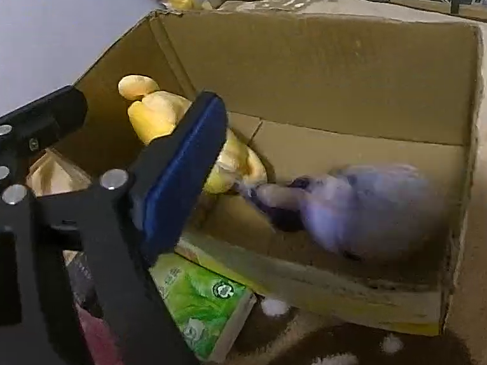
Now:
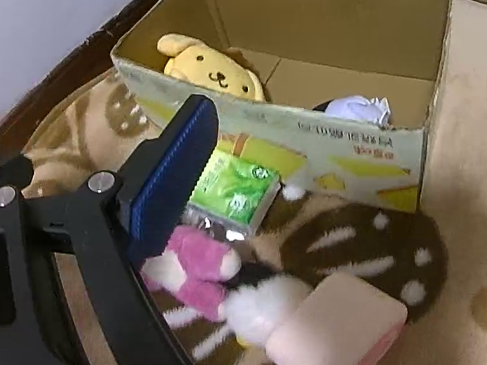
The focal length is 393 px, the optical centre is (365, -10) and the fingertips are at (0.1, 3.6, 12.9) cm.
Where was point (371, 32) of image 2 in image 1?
[373, 88]
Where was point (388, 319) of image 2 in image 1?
out of view
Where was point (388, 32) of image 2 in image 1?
[395, 88]
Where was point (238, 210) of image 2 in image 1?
[193, 340]
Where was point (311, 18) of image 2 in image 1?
[293, 72]
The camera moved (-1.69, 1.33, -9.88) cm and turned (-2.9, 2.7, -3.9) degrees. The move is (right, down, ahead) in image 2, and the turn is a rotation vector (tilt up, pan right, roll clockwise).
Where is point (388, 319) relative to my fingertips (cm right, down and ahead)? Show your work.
In image 1: out of view, so can't triangulate
Estimated depth ≈ 16.1 cm
Right of the camera ≈ 1.2 cm
Down from the camera ≈ 18.3 cm
From the fingertips = (right, down, depth) − fingertips = (1.2, 18.3, 16.1) − (0.1, 3.6, 12.9) = (1.1, 14.7, 3.2) cm
Between the fingers? no
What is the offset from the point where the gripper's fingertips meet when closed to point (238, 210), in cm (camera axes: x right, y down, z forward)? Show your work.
In image 1: (193, 340)
Lens distortion: too large to triangulate
Estimated depth ≈ 22.8 cm
Right of the camera ≈ -8.7 cm
Down from the camera ≈ 15.0 cm
From the fingertips = (right, down, depth) − fingertips = (-8.7, 15.0, 22.8) − (0.1, 3.6, 12.9) = (-8.8, 11.4, 9.9) cm
Between the fingers? no
